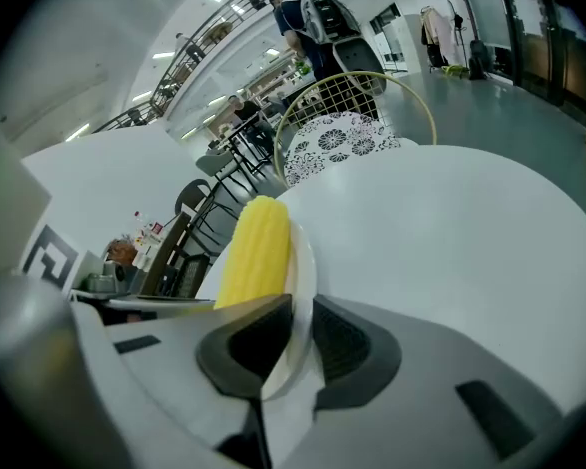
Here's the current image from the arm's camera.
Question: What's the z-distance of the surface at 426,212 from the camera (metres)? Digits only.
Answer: 0.101

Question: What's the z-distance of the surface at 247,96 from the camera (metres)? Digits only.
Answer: 3.168

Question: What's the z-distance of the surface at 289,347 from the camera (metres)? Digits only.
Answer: 0.101

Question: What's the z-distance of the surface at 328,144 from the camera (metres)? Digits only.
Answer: 0.498

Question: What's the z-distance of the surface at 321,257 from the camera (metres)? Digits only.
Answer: 0.138

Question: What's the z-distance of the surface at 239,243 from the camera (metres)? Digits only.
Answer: 0.132

